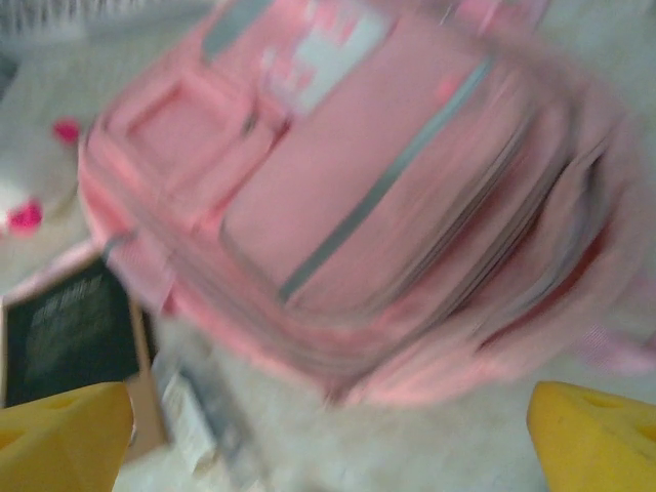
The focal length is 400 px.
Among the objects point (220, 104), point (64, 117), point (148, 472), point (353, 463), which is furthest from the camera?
point (64, 117)

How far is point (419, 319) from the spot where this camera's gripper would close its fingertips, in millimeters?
139

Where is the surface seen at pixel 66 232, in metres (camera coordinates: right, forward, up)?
(-0.299, 0.456, 0.021)

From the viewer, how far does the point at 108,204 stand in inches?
13.82

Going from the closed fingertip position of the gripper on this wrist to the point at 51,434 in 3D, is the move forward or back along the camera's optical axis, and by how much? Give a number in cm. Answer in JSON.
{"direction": "back", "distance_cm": 2.5}

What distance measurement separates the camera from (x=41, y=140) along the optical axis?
42.6 cm

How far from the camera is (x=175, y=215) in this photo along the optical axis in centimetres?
31.6

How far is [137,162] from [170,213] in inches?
2.72

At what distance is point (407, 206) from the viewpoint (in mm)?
244

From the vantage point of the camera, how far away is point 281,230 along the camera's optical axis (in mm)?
275

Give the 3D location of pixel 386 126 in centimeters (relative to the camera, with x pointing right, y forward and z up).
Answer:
(4.1, 28.0, 8.6)

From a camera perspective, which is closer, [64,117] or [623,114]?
[623,114]

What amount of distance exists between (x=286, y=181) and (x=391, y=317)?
0.124 m

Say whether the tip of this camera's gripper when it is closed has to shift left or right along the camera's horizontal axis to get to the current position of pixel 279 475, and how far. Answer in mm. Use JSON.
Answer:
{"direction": "left", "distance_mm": 34}

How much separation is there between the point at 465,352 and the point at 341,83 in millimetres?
219

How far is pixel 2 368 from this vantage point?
1.242ft

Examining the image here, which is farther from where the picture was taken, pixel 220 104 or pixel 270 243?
pixel 220 104

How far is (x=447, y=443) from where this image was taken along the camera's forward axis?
247 millimetres

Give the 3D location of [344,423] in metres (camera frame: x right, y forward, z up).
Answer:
(0.011, 0.272, -0.117)

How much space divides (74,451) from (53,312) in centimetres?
38.5

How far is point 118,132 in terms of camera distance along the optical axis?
0.360m

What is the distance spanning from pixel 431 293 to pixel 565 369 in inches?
3.85

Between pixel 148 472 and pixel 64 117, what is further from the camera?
pixel 64 117

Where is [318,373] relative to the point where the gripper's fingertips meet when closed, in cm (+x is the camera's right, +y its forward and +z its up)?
(-0.7, 15.4, -4.0)

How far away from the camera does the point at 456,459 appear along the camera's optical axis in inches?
9.51

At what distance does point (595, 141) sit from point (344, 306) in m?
0.178

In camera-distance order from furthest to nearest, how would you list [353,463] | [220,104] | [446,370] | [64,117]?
[64,117] > [220,104] > [353,463] > [446,370]
